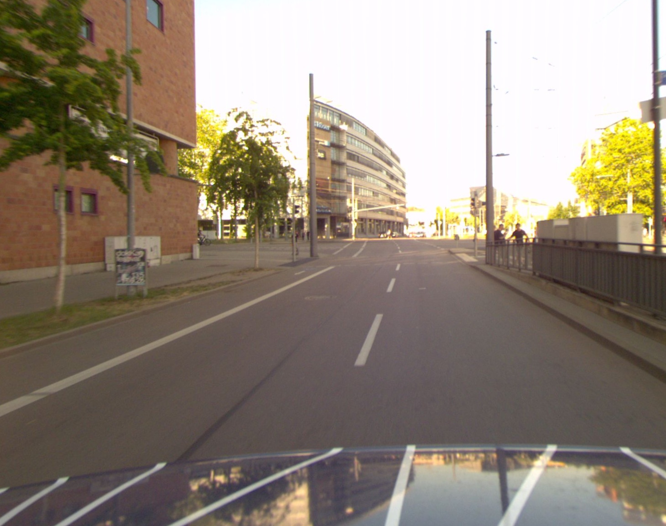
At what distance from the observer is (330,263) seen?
2293 cm

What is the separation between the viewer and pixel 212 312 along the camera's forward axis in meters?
10.3

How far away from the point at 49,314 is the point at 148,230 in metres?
13.1

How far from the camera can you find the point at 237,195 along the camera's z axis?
728 inches

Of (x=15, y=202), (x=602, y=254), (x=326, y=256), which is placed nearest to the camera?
(x=602, y=254)

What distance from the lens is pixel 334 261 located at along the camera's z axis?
23.8 metres

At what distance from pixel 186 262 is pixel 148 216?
11.4 feet

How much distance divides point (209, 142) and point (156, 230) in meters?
41.3

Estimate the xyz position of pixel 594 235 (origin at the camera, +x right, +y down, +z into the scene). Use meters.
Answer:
(4.37, -0.45, 6.19)

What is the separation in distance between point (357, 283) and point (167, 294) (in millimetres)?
5523

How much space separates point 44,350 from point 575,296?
889 centimetres

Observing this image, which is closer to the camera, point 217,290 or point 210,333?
point 210,333

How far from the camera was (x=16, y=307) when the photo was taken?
11.2m

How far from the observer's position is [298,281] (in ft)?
50.1

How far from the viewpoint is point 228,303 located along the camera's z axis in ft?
37.3

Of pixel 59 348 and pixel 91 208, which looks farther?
pixel 91 208

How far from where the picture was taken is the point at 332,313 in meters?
8.97

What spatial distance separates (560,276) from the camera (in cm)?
775

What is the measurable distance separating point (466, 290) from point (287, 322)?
16.5 ft

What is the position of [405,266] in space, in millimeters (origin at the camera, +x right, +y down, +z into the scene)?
(3420, 158, 18517)

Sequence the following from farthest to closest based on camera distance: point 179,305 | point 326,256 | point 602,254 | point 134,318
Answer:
1. point 326,256
2. point 179,305
3. point 134,318
4. point 602,254

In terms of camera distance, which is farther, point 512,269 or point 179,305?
point 512,269

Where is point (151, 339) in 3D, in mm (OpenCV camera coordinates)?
(-2927, 1256, 7887)
